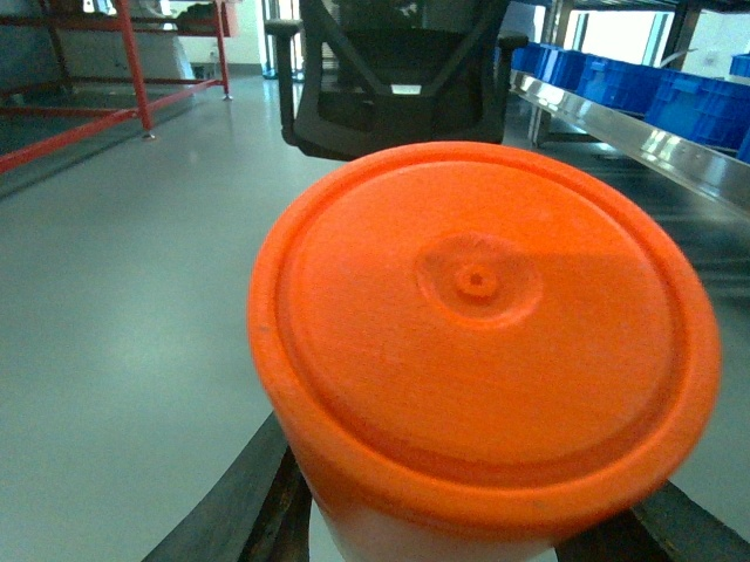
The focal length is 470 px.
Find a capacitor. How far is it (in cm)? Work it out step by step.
Position in the image: (481, 329)
Endpoints: (394, 148), (575, 534)
Span in the image = √((575 - 394)² + (534 - 148)²) = 426 px
Actual span ≈ 5.7 cm
Depth = focal length × actual span / span in the image = 470 × 5.7 / 426 = 6.3 cm
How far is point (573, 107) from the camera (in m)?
1.805
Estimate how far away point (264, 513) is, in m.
0.065
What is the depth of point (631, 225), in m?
0.063
